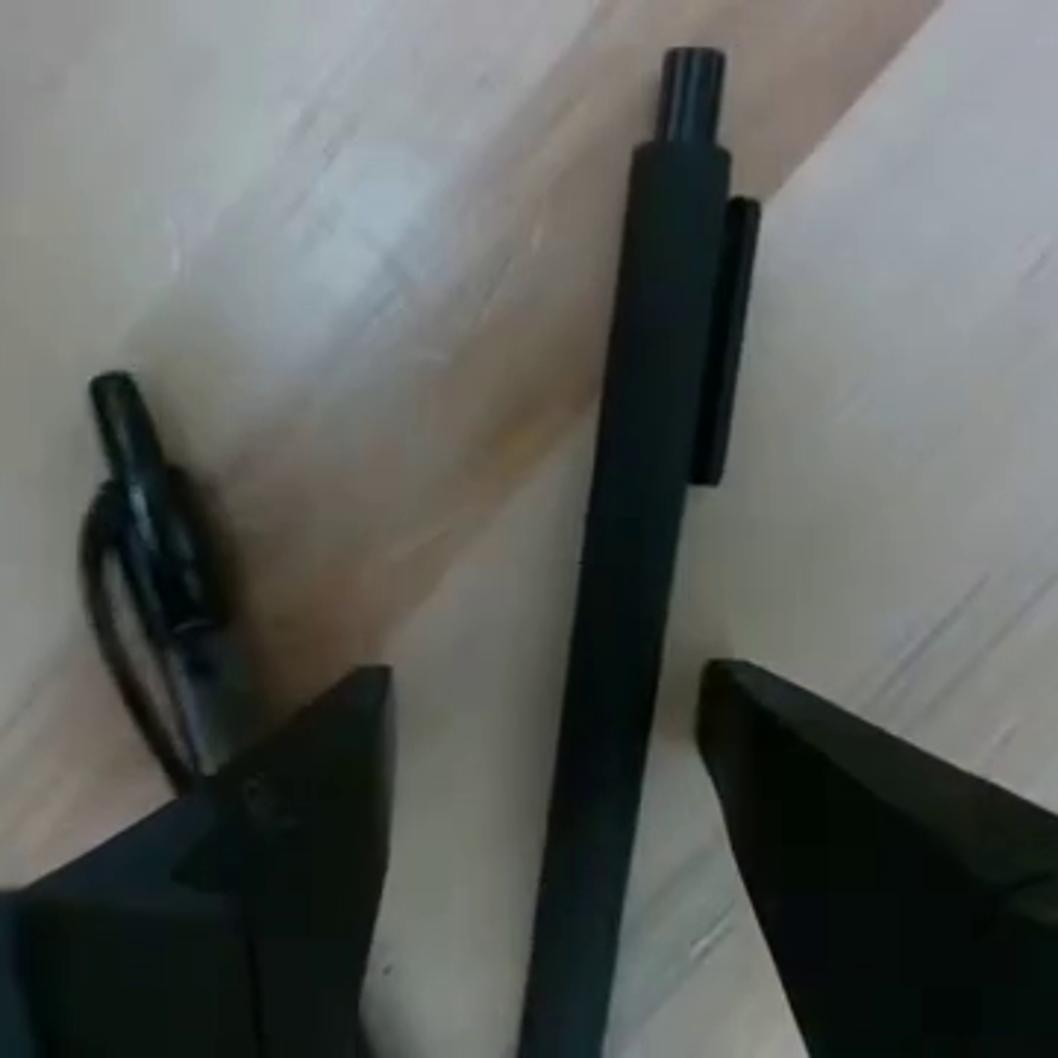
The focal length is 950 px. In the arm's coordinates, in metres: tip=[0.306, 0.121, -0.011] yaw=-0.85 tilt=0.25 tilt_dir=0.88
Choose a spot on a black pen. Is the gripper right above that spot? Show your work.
Black pen: at (630, 530)
Where the gripper would land: (549, 703)
Offset right in the picture: about 0.008 m
Offset up in the picture: about 0.021 m
Picture right, in the arm's axes = (cos(yaw), sin(yaw)) = (cos(-0.85), sin(-0.85)) = (0.660, -0.751)
Picture up, in the arm's axes = (-sin(yaw), cos(yaw)) = (0.751, 0.660)
Move = offset right * picture right + offset up * picture up = 0.008 * (0.660, -0.751) + 0.021 * (0.751, 0.660) = (0.021, 0.008) m
New position = tip + move = (0.306, 0.121) + (0.021, 0.008) = (0.327, 0.129) m
Length of the move = sqrt(0.021^2 + 0.008^2) = 0.022 m
Lined up (within 0.02 m)? 0.022 >= 0.02, so no
